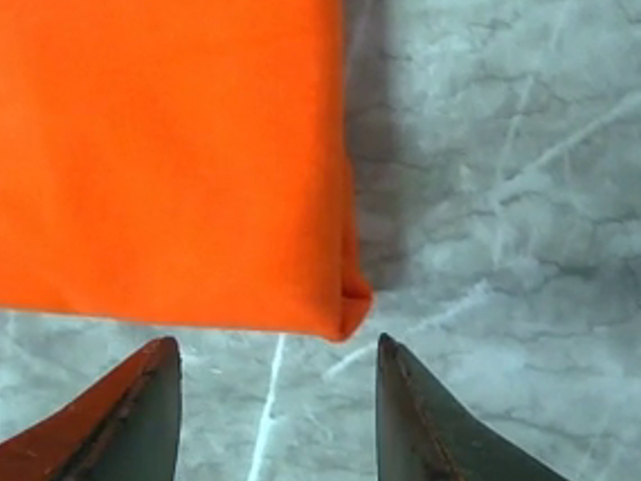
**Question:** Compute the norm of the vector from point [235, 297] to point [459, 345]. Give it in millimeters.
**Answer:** Approximately 48 millimeters.

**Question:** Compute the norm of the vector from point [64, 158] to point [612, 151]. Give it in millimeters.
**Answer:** Approximately 109 millimeters.

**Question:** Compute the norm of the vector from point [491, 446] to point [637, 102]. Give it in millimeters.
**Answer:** Approximately 81 millimeters.

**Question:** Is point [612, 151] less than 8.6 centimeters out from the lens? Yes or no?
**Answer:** No.

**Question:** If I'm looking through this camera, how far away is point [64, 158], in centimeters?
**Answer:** Around 18.5 centimeters.

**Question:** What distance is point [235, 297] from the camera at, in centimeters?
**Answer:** Its depth is about 17.7 centimeters.

